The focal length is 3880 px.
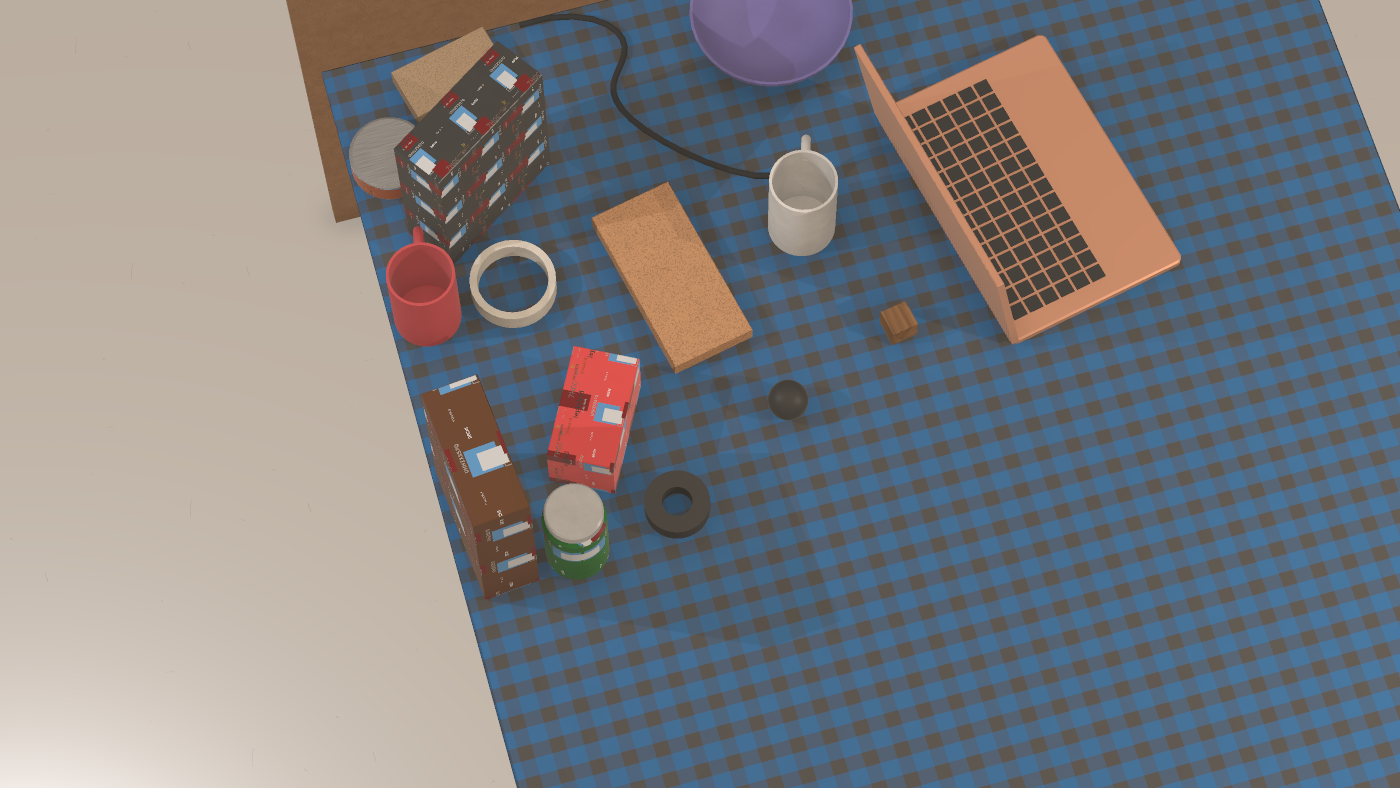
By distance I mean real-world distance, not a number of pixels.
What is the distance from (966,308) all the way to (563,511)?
20.31 inches

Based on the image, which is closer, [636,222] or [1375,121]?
[636,222]

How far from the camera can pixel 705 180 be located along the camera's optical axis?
4.176m

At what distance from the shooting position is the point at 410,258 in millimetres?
4055

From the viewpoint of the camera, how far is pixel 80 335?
200.44 inches

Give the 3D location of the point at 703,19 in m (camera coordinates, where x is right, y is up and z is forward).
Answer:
(0.004, 0.408, 4.221)

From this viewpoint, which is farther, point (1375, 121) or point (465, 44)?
point (1375, 121)

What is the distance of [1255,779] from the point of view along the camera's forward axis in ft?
12.873

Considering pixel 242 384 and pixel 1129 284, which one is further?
pixel 242 384

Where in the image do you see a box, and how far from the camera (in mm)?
(671,277), 4110 mm

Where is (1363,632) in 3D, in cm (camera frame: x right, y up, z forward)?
(68.2, -24.5, 398.1)

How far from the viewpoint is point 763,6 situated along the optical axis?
4.250 meters

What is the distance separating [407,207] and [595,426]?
32.0 cm

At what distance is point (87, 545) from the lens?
4982 mm

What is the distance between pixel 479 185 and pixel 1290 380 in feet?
2.879

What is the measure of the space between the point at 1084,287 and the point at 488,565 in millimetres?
714

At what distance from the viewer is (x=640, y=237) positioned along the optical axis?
4.128 meters

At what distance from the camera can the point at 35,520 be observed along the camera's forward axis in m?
4.995
